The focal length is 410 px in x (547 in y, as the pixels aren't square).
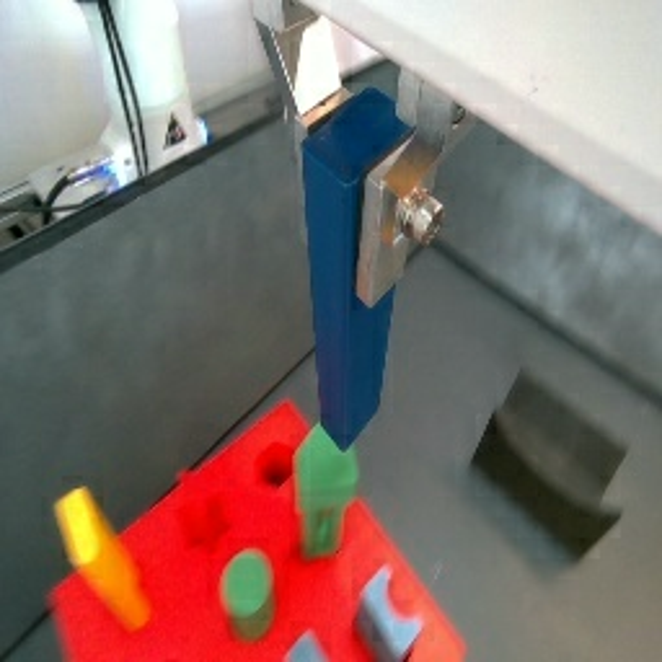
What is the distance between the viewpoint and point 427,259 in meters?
0.63

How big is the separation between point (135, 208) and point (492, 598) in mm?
446

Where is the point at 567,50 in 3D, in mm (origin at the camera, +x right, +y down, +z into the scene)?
(39, -34, 64)

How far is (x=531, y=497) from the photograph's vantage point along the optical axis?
403 millimetres

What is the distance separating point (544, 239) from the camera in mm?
572

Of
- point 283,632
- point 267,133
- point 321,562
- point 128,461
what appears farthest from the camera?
point 267,133

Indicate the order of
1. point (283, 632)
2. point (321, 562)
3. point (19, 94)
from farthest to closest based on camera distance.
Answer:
1. point (19, 94)
2. point (321, 562)
3. point (283, 632)

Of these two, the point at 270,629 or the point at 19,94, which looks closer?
the point at 270,629

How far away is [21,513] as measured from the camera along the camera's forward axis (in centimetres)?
34.3

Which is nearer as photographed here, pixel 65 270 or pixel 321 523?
pixel 321 523

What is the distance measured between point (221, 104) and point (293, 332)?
2.054 feet

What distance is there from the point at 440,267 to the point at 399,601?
0.40 m

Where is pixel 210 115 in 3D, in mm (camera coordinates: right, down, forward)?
(-254, -370, 909)

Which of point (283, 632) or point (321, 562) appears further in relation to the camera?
point (321, 562)

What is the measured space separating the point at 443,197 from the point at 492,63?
2.000 ft

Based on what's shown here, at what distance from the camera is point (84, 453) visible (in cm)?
37.0

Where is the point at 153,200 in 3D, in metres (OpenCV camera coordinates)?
(-0.174, -0.103, 0.413)

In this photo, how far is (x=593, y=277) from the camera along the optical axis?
54.0cm

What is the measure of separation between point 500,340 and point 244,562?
16.32 inches

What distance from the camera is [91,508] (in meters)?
0.25

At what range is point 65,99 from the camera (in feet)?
2.56

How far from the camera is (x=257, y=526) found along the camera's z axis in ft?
1.15

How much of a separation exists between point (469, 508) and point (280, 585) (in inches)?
8.27
